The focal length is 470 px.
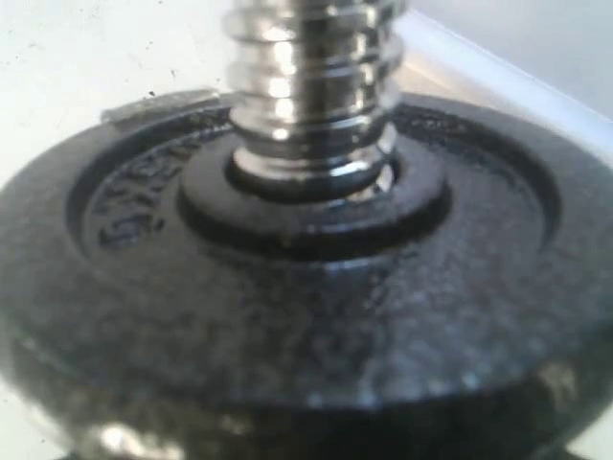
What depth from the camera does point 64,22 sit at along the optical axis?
160 millimetres

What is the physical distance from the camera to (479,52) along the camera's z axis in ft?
0.565

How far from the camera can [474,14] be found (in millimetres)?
171

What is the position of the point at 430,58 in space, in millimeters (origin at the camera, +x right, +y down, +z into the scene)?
(45, -54, 170)

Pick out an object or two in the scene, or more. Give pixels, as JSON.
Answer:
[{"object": "bar", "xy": [311, 86]}]

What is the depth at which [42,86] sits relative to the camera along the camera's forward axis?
6.38 inches

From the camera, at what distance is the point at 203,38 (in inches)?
6.46

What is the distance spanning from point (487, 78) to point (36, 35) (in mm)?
157

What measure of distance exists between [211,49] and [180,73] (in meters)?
0.014

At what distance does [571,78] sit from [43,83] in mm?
188

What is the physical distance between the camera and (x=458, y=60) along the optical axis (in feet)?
0.560

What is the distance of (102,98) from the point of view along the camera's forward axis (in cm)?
16.4

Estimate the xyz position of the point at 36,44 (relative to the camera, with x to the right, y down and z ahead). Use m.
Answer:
(-0.090, -0.055, 0.160)

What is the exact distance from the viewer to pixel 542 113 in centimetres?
17.6

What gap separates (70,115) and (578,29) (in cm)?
18.4
